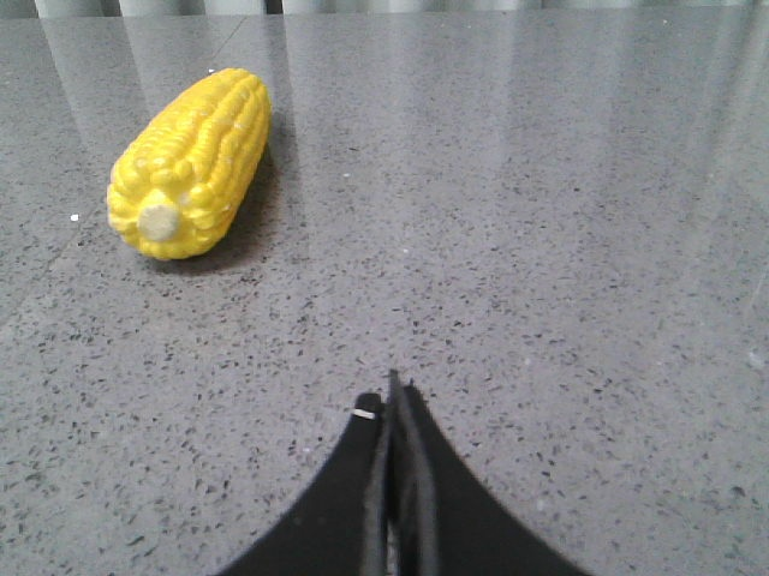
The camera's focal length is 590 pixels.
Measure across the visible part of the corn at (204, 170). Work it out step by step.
Actual size ≈ 5.1 cm
Endpoints: (150, 122), (240, 203)
Size in the image = √((240 - 150)² + (203 - 122)²) = 121 px
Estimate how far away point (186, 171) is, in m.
0.219
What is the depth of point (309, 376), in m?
0.192
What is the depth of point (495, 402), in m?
0.182
